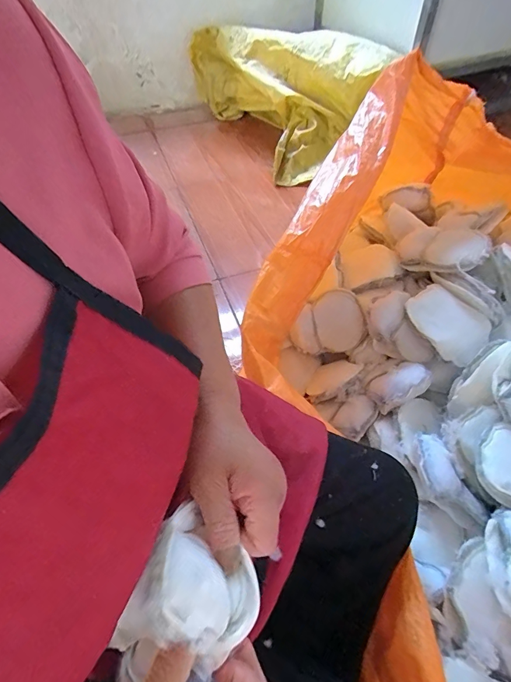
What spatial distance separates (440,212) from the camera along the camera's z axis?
39.21 inches

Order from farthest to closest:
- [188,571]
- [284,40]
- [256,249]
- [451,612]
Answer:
[284,40], [256,249], [451,612], [188,571]

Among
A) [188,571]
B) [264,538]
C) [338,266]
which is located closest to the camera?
[188,571]

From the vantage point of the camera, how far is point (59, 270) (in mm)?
198

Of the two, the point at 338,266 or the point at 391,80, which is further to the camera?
the point at 338,266

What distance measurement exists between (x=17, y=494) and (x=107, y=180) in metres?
0.191

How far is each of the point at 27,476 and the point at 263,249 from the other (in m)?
1.189

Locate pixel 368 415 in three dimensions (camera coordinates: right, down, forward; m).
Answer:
(0.233, 0.153, 0.765)

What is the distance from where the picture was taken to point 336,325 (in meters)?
0.869

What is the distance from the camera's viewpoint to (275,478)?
0.909 ft

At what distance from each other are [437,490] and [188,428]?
52.8 cm

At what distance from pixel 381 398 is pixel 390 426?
0.056 meters

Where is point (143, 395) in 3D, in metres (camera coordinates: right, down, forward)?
(-0.067, 0.033, 0.223)

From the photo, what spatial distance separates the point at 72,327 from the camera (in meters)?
0.195

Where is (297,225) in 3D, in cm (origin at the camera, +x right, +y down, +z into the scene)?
(7.7, -21.3, 68.6)

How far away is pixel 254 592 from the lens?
9.81 inches

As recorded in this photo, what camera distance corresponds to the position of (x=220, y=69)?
1.587 m

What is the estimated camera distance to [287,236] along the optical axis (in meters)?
0.692

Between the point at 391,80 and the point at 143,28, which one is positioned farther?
the point at 143,28

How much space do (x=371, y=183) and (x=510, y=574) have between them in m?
0.631

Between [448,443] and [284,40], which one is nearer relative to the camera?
[448,443]

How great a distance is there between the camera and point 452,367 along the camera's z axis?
0.741m

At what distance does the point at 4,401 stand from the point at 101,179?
0.501 feet
